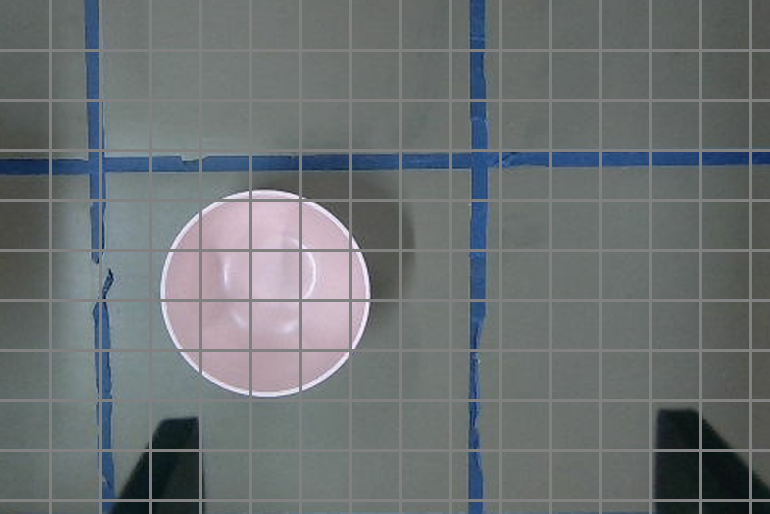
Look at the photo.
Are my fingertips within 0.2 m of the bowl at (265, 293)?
No

